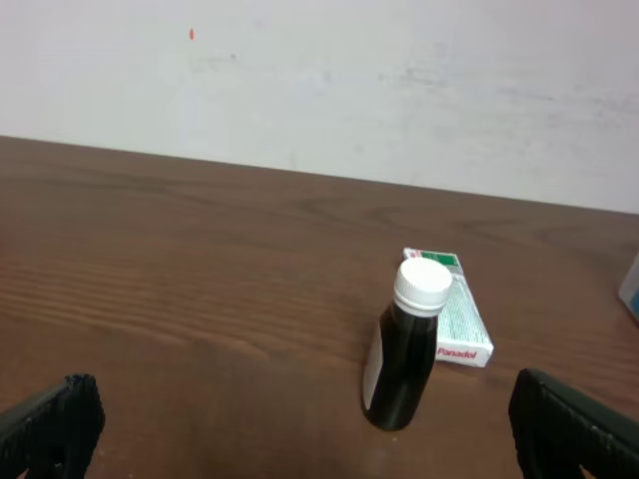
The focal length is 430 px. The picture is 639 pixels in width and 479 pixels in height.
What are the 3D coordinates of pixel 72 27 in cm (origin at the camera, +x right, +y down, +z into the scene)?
(-31.7, -27.3, 53.4)

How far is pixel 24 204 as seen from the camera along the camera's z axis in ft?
1.529

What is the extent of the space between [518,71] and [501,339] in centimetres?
34.1

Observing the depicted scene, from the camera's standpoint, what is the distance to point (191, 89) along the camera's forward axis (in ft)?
1.864

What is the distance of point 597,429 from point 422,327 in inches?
6.76

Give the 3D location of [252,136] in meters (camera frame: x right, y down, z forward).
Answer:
(-0.094, -0.143, 0.597)

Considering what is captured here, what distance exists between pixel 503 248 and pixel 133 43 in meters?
0.520

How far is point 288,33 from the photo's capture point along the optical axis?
524 millimetres

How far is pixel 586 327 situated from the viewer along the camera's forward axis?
395 mm

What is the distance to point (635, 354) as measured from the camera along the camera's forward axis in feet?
1.226

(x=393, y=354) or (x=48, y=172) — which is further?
(x=48, y=172)

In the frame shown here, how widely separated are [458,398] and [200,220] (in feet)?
1.042

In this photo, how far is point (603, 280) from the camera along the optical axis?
0.469m

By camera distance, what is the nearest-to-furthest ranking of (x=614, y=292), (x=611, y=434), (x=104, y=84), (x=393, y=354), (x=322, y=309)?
1. (x=611, y=434)
2. (x=393, y=354)
3. (x=322, y=309)
4. (x=614, y=292)
5. (x=104, y=84)

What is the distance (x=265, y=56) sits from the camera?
1.770 feet

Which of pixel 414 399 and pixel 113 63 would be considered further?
pixel 113 63

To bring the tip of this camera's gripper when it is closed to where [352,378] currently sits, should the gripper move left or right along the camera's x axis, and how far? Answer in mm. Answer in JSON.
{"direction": "right", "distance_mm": 29}

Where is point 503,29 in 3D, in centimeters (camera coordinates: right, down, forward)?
(21.2, -24.2, 50.8)

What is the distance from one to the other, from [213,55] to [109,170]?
205 mm

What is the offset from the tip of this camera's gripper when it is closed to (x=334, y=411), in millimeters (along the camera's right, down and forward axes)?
(16, 80, 192)

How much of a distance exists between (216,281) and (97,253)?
0.123 m

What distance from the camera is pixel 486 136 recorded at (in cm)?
57.6

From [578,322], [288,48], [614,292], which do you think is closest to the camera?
[578,322]

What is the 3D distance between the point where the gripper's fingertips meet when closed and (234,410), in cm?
20.5

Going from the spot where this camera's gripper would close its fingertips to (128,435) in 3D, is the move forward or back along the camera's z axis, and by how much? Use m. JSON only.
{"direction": "forward", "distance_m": 0.159}

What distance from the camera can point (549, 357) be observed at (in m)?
0.357

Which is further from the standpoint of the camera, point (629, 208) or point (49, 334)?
point (629, 208)
